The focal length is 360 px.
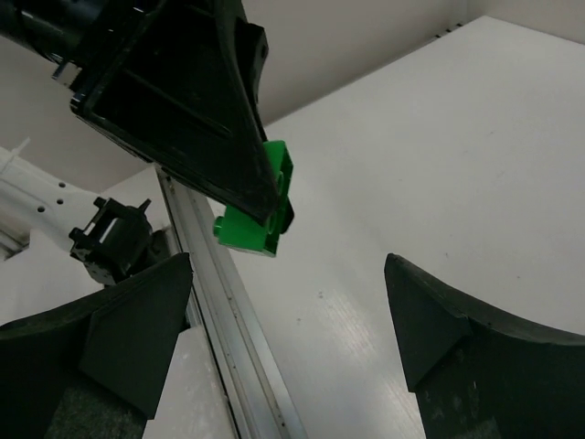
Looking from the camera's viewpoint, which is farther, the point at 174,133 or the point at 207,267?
the point at 207,267

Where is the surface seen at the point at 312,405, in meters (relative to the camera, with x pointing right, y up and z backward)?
(0.012, -0.194, -0.367)

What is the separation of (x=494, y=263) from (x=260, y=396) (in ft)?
0.988

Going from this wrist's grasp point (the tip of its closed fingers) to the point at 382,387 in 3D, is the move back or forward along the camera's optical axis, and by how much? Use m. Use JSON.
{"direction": "forward", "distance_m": 0.210}

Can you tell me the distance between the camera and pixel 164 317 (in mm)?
120

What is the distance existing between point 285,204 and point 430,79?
2.008 ft

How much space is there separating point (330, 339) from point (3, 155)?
1.335ft

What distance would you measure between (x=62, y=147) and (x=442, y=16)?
83.0 cm

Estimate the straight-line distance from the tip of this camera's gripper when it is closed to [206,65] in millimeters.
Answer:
90

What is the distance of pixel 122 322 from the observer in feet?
0.305

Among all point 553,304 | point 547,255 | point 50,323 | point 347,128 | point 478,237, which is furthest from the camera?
point 347,128

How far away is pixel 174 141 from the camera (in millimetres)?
146

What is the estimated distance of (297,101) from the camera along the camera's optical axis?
2.534ft

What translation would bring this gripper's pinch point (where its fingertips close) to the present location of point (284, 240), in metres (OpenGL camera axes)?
(-0.017, -0.015, -0.366)

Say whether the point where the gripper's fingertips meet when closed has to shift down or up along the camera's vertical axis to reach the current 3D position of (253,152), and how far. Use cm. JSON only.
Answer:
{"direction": "up", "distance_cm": 4.5}

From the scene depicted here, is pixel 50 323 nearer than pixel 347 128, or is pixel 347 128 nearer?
pixel 50 323

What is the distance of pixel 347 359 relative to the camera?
15.18 inches

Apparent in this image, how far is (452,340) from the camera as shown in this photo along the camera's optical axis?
81mm

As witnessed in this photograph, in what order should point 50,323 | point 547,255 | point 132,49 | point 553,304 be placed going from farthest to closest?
point 547,255 > point 553,304 > point 132,49 > point 50,323

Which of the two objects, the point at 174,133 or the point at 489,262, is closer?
the point at 174,133

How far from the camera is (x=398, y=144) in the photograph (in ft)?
1.905

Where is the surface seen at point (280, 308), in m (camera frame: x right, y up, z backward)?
(-0.025, -0.115, -0.448)

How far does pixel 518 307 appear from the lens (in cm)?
37.1

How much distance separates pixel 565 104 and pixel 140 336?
654 mm

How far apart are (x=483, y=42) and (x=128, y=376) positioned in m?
0.824

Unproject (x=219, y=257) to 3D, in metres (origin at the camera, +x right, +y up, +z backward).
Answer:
(-0.120, -0.060, -0.532)

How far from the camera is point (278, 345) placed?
41.9 centimetres
